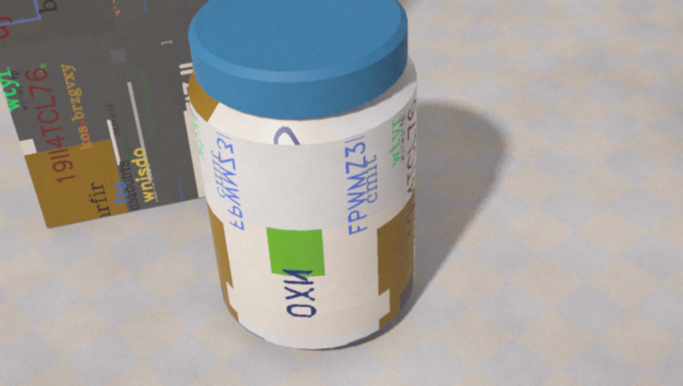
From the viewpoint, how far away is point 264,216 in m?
0.27

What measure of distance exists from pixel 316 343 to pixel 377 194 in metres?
0.06

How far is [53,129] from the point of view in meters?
0.34

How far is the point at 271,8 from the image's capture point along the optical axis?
0.877ft

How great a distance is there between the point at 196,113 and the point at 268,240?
4.2cm

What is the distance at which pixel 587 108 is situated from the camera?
0.41 m

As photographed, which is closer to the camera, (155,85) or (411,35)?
(155,85)

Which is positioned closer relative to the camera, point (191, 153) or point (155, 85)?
point (155, 85)

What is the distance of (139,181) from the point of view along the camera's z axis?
0.36 m

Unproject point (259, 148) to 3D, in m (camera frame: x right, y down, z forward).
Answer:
(-0.022, -0.012, 0.252)

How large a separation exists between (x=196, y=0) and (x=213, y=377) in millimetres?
128

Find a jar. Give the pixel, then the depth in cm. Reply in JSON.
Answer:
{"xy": [308, 163], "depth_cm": 25.3}

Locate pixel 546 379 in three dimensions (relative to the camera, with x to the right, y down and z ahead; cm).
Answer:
(6.5, 5.9, 29.4)

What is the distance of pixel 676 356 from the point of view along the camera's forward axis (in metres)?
0.30

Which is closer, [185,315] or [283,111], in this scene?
[283,111]

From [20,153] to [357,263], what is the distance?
19.1cm

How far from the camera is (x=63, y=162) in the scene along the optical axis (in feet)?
1.13

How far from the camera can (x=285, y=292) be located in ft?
0.94
